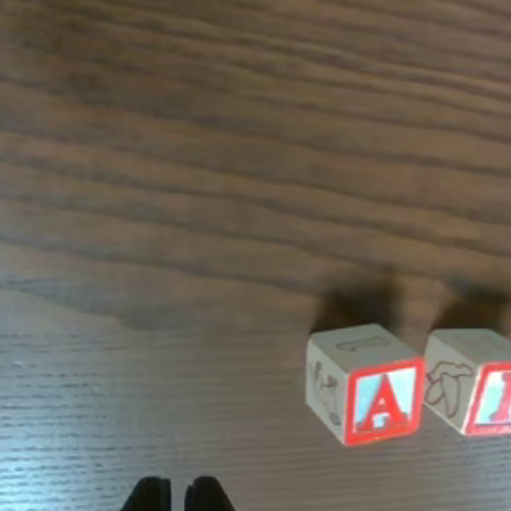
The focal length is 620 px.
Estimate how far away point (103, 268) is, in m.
0.200
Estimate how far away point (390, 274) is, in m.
0.229
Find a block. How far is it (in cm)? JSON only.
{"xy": [365, 367], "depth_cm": 20.4}
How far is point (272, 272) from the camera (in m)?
0.216
